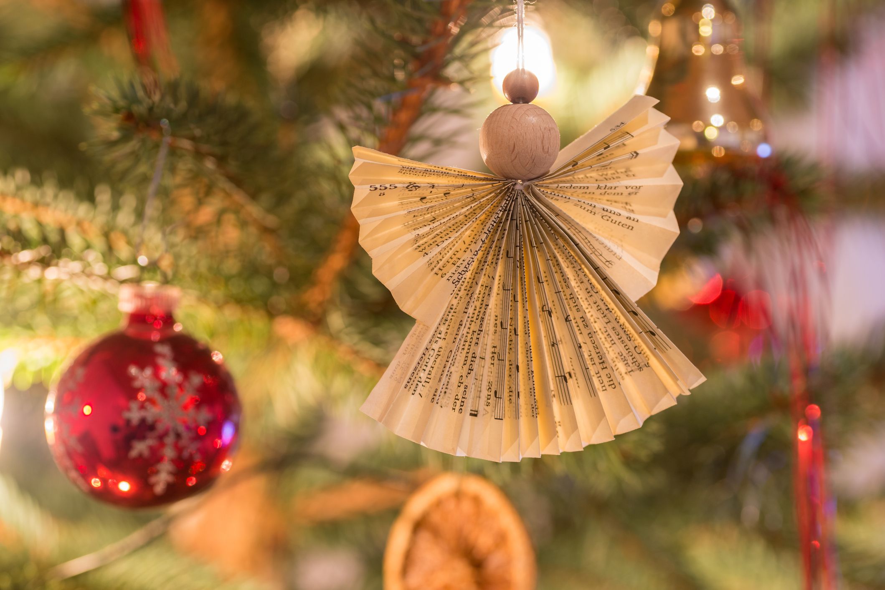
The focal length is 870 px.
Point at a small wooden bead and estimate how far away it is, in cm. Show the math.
Location: (519, 142)
Opposite edges: (480, 142), (559, 141)
Size in pixels = √((559 − 480)² + (142 − 141)²) = 79 px
Real size ≈ 1.9 cm
Distance from the camera = focal length × real size / size in pixels = 870 × 1.9 / 79 = 20.9 cm
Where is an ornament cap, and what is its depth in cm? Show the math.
Location: (148, 297)
Opposite edges: (120, 298), (181, 297)
Size in pixels = √((181 − 120)² + (298 − 297)²) = 61 px
Real size ≈ 1.9 cm
Distance from the camera = focal length × real size / size in pixels = 870 × 1.9 / 61 = 27.1 cm
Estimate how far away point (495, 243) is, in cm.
21.8
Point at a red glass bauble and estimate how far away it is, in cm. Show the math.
Location: (143, 409)
Opposite edges: (125, 506), (168, 286)
Size in pixels = √((168 − 125)² + (506 − 286)²) = 224 px
Real size ≈ 6.6 cm
Distance from the camera = focal length × real size / size in pixels = 870 × 6.6 / 224 = 25.6 cm
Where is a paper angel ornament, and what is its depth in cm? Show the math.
Location: (526, 286)
Opposite edges: (475, 455), (635, 97)
Size in pixels = √((635 − 475)² + (455 − 97)²) = 392 px
Real size ≈ 9.8 cm
Distance from the camera = focal length × real size / size in pixels = 870 × 9.8 / 392 = 21.8 cm
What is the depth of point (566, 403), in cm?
22.0
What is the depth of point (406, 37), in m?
0.264
